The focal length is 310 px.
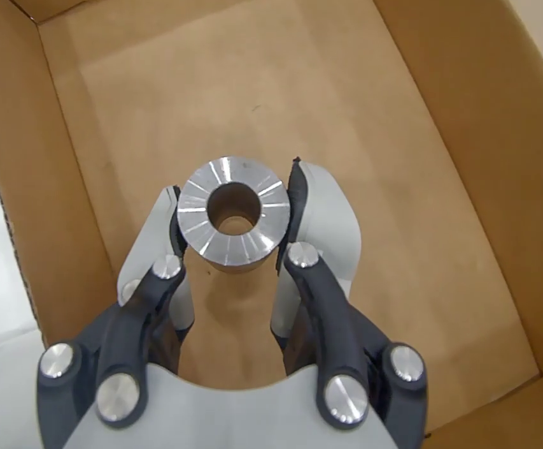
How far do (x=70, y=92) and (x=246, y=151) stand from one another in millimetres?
111

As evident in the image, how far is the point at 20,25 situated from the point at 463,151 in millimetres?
255

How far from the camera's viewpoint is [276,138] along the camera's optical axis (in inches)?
6.63

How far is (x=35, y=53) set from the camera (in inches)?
5.96

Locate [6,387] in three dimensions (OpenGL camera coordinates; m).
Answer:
(-0.150, -0.094, -0.163)

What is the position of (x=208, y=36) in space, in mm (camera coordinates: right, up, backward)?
(-38, 112, -166)

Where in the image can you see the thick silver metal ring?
(201, 224)

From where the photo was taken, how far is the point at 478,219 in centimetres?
17.3

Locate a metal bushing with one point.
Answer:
(256, 235)

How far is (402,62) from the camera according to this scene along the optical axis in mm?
172

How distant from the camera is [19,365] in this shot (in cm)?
16.3

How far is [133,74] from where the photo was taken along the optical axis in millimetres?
164

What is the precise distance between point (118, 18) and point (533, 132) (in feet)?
0.74

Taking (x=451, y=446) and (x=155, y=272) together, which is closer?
(x=155, y=272)

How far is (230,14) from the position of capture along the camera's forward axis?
167 mm

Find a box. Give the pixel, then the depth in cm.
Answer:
[244, 55], 16.7 cm

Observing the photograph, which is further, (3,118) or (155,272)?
(3,118)

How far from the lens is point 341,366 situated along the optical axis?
0.219 ft

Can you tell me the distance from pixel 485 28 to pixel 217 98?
13.2 cm

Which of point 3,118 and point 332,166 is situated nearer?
point 3,118
